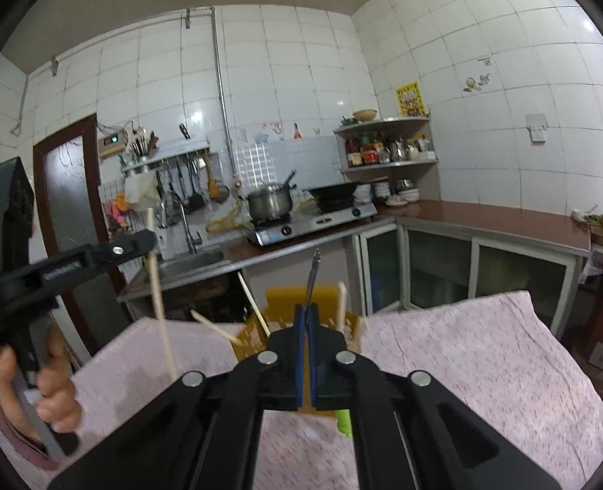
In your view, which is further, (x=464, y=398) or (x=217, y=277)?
(x=217, y=277)

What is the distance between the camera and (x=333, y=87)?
64.79 inches

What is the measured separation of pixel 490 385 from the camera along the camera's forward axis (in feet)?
0.718

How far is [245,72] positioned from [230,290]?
145.6 cm

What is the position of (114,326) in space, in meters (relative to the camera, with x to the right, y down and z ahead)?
(-1.329, 0.575, 1.269)

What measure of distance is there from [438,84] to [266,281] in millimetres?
1713

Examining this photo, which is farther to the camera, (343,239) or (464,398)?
(343,239)

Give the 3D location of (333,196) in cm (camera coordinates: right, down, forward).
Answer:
(18.3, -27.8, 137.4)

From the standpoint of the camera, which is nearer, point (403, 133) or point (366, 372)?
point (366, 372)

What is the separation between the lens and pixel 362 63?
170.0 cm

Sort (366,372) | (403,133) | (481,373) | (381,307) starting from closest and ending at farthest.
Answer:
(366,372)
(481,373)
(381,307)
(403,133)

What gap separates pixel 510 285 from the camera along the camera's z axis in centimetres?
74.7

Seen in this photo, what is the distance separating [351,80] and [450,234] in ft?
5.071

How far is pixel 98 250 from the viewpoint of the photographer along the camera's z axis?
12.6 cm

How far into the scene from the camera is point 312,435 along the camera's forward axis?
0.238 meters

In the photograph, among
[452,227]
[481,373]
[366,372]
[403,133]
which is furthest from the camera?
[403,133]

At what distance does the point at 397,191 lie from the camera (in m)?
1.748

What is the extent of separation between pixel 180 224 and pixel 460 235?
1545mm

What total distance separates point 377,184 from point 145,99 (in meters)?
1.813

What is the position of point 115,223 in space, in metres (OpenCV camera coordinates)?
(-1.097, -0.131, 1.117)

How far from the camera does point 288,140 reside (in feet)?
5.213

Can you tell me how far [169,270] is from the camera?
1.099m

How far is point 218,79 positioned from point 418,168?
1614 mm
